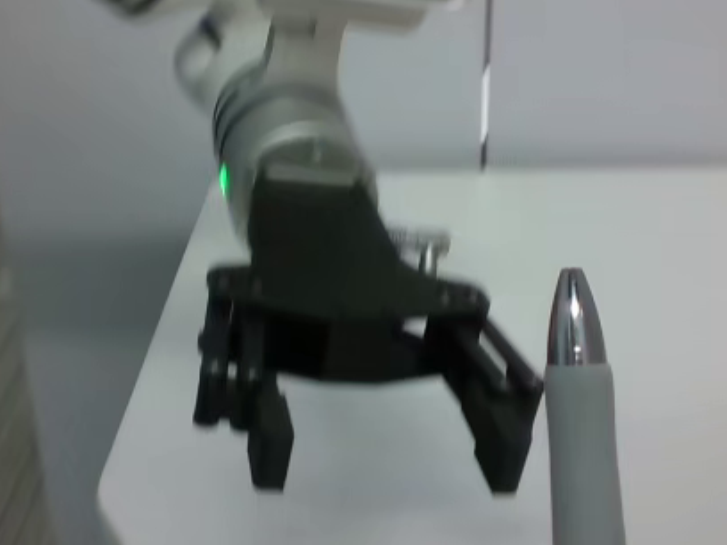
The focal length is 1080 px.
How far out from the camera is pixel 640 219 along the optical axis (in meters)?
0.735

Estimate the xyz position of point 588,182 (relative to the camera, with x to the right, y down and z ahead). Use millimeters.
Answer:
(165, -66, 796)

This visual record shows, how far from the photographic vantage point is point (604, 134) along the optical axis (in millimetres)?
821

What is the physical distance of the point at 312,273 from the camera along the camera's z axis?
0.381 meters

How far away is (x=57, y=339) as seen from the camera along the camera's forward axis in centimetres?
92.1

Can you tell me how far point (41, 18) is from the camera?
2.593ft

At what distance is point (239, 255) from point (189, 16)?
198 millimetres

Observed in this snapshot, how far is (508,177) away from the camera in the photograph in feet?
2.658

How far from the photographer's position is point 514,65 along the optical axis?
0.800m

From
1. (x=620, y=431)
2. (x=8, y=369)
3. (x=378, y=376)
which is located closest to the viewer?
(x=378, y=376)

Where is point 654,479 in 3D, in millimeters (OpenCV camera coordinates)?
(128, 92, 487)

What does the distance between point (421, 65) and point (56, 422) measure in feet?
1.502

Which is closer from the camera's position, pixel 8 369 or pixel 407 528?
pixel 407 528

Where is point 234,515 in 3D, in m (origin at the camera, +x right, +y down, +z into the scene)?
(-0.056, 0.105, 0.467)

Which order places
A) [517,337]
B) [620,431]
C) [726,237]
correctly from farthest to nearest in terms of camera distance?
1. [726,237]
2. [517,337]
3. [620,431]

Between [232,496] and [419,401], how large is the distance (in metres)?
0.112

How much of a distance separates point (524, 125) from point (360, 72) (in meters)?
0.131

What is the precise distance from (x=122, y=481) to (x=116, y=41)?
0.412 m

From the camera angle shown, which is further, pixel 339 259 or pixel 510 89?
pixel 510 89

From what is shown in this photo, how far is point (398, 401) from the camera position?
54.3 centimetres

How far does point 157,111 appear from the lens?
32.22 inches

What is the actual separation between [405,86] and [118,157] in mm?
231

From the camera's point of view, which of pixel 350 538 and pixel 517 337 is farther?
pixel 517 337
